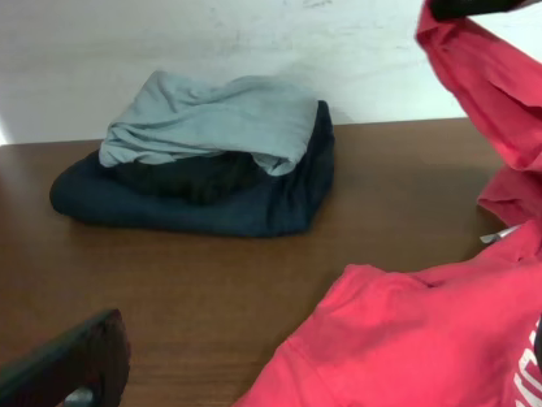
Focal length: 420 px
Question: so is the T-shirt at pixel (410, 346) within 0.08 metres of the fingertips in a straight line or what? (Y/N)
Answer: N

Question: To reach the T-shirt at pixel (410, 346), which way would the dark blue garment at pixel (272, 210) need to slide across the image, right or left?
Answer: right

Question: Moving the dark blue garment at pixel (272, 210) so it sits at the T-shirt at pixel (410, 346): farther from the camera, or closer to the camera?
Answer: closer

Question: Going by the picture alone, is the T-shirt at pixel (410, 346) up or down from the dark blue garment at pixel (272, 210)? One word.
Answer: down

